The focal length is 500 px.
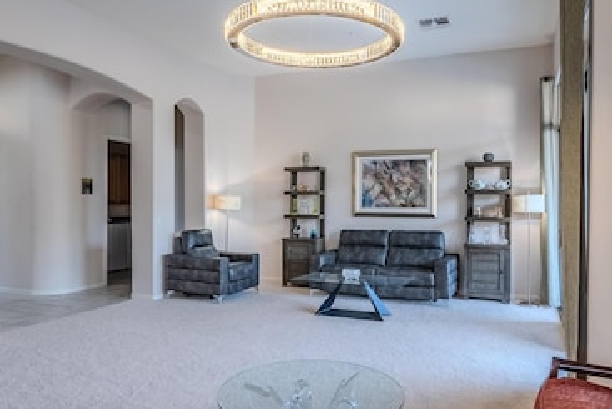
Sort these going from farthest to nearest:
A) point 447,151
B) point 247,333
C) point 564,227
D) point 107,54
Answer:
point 447,151 > point 107,54 > point 247,333 > point 564,227

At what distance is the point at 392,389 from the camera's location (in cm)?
256

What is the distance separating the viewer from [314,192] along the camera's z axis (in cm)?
800

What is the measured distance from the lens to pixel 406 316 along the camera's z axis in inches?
231

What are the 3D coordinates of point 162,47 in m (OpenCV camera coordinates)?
(-1.97, -2.16, 6.96)

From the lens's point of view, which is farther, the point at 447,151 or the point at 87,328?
the point at 447,151

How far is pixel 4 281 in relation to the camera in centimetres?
739

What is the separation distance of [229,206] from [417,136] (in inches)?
120

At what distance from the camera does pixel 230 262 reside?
688 cm

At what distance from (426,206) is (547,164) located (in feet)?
5.73

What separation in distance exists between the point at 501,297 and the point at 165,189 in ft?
15.8

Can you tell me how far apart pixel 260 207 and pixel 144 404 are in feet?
17.8

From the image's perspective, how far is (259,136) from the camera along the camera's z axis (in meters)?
8.61

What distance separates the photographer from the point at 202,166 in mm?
7829

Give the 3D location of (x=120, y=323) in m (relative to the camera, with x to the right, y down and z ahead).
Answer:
(-2.02, 1.29, 5.50)

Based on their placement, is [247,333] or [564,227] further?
[247,333]

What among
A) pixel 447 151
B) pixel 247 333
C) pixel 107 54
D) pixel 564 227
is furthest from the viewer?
pixel 447 151

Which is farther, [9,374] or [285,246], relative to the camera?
[285,246]

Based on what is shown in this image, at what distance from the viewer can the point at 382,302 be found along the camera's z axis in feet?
20.6

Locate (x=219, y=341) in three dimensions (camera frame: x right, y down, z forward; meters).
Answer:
(-0.83, 1.30, 4.80)

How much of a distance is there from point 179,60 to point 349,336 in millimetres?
4683

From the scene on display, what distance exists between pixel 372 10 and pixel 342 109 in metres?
4.40

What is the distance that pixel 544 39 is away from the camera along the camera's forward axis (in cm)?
663
